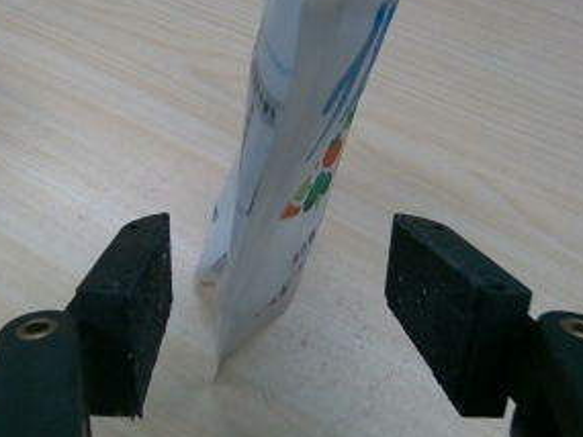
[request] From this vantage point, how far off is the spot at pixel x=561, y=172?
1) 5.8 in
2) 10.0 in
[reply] 2
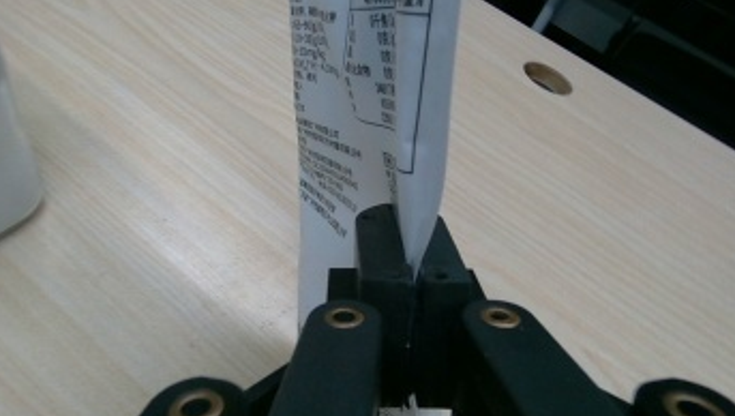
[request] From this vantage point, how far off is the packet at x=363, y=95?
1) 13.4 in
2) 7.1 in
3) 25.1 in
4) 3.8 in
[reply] 4
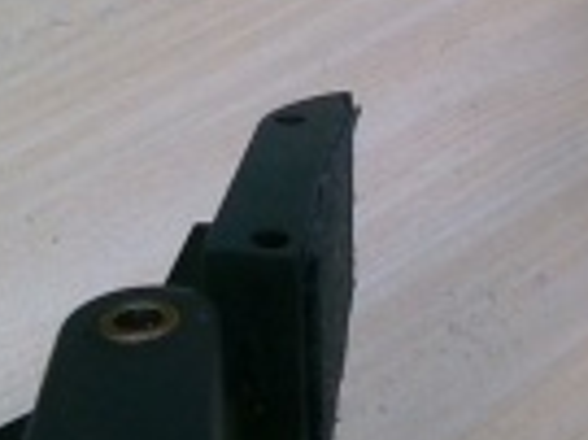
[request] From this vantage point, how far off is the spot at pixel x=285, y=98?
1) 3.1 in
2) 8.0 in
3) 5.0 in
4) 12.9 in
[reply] 2
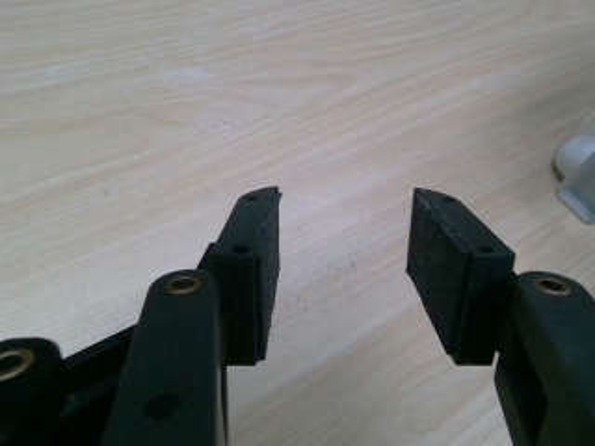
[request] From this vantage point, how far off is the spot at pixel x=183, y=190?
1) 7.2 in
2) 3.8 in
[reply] 1
